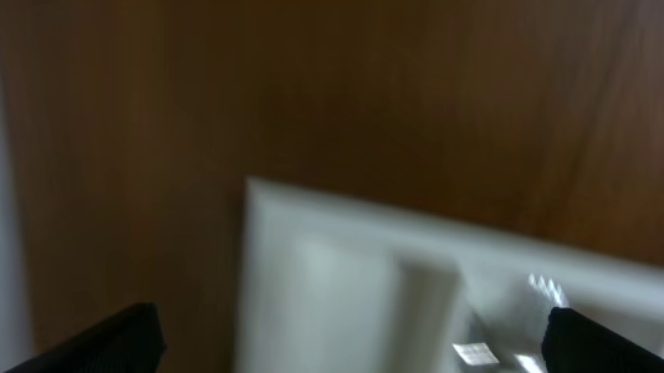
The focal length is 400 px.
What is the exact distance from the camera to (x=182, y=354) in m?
0.344

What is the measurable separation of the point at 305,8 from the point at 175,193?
159 millimetres

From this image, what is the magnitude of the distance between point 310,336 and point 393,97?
0.185m

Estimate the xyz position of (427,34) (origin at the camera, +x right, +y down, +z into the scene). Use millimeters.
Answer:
(53, -84, 219)

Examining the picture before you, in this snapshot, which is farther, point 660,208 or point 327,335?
point 327,335

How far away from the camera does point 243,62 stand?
0.253 meters

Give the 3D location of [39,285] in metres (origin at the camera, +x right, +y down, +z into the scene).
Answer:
(-0.255, 0.086, 0.363)

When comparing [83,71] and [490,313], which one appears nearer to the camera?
[490,313]

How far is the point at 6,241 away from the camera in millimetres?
353

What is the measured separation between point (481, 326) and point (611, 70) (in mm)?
171

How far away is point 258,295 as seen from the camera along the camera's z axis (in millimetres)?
243

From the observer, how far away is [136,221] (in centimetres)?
31.4

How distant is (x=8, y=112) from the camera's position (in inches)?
12.35

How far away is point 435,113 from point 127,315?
7.50 inches

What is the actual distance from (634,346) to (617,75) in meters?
0.182

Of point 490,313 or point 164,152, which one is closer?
point 490,313

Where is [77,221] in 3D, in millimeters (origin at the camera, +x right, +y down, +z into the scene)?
(-202, 28, 329)

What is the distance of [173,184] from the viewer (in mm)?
295

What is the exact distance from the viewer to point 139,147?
0.292m

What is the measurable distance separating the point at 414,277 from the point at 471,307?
42 mm

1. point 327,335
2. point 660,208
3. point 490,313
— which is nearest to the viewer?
point 660,208

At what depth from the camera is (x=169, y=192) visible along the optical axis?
0.298 m

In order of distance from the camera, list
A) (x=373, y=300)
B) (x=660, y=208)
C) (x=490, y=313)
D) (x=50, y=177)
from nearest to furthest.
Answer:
(x=660, y=208)
(x=490, y=313)
(x=373, y=300)
(x=50, y=177)
